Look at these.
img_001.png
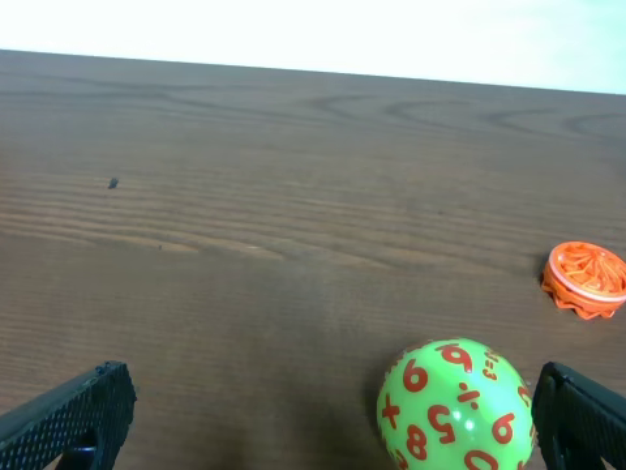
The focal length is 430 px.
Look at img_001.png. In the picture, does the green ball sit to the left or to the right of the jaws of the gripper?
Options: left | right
right
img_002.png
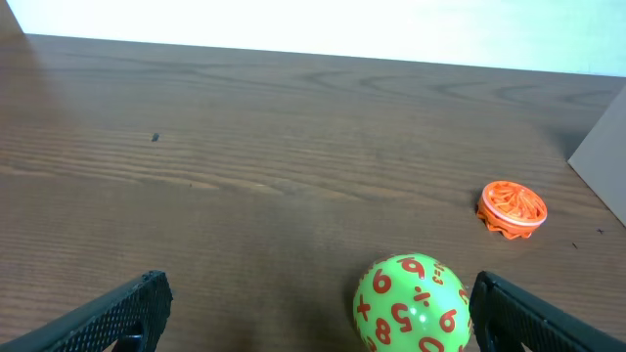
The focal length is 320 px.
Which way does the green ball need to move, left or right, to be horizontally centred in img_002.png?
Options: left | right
left
